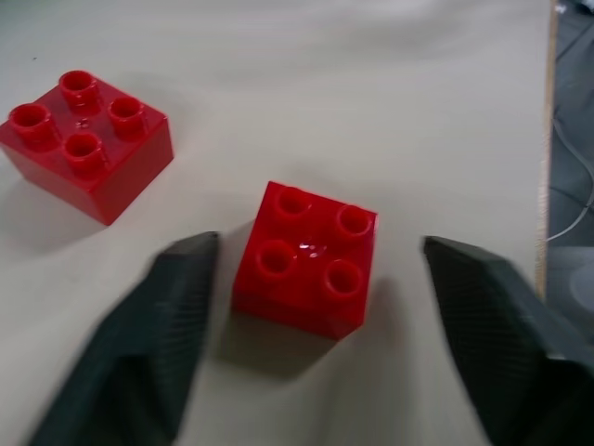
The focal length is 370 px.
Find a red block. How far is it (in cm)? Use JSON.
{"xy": [91, 144], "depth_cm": 9.9}
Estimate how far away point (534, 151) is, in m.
0.148
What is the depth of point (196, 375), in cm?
8.7
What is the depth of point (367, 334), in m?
0.102
